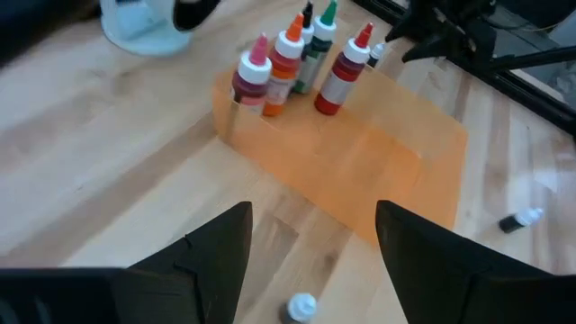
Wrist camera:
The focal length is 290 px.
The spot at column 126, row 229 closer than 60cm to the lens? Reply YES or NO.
YES

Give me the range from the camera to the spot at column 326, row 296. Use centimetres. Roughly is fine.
25cm

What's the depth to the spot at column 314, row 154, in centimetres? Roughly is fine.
34cm

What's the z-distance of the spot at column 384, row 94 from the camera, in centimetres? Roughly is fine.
37cm

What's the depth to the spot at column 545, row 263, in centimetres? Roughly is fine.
36cm

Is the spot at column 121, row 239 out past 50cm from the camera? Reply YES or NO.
NO

